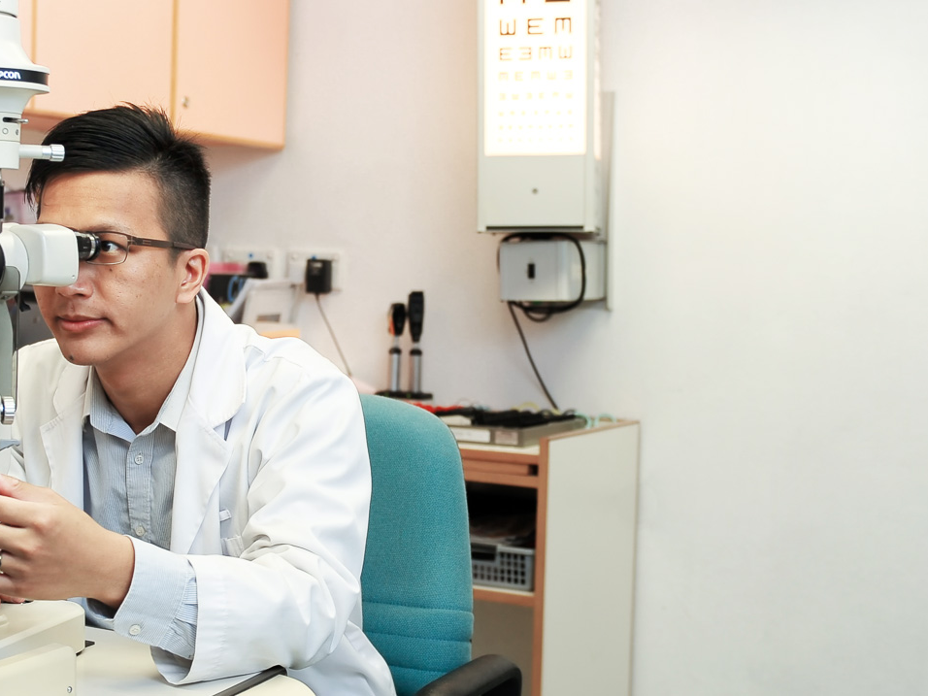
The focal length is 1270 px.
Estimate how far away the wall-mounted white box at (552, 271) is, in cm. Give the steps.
Edges: (499, 271), (607, 271)
Actual size: about 23.2 cm
Apparent size = 607 - 499 = 108 px
Depth = focal length * actual size / apparent size = 1270 * 23.2 / 108 = 272.8 cm
